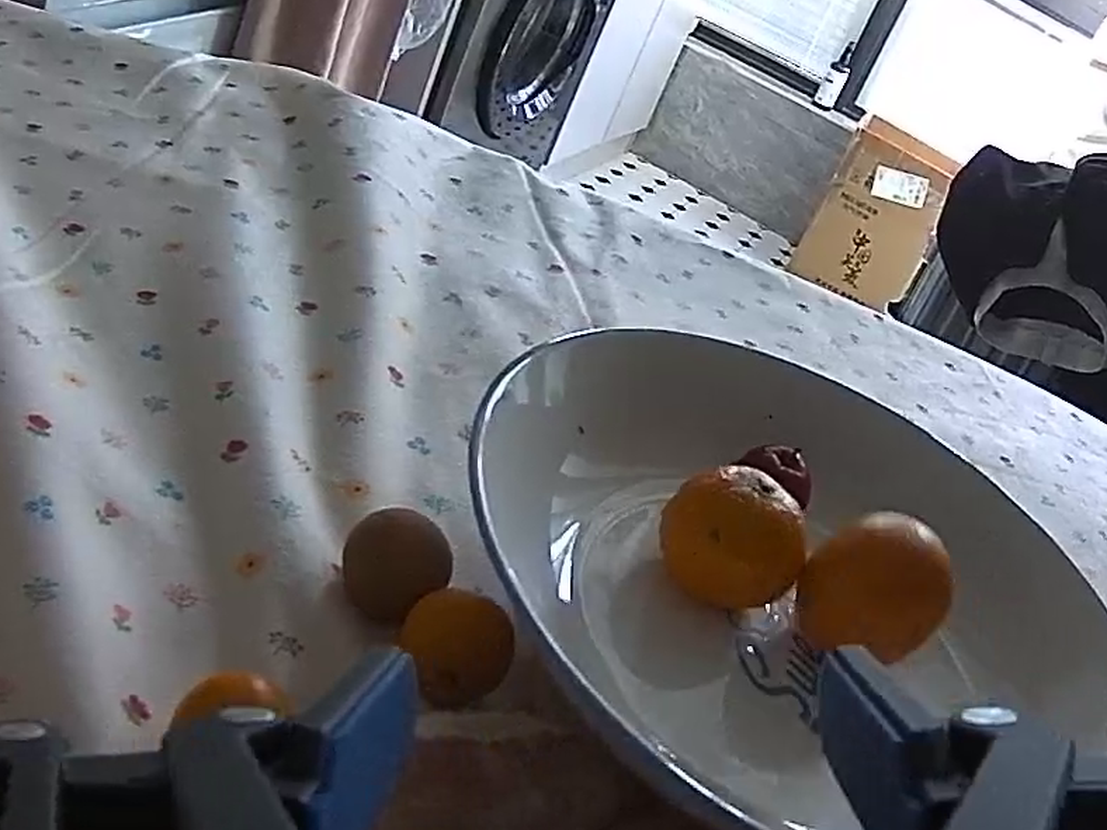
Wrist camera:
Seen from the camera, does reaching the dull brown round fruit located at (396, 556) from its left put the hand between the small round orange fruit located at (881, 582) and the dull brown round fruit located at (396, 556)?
no
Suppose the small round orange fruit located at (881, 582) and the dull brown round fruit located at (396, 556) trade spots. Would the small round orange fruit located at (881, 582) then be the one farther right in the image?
no
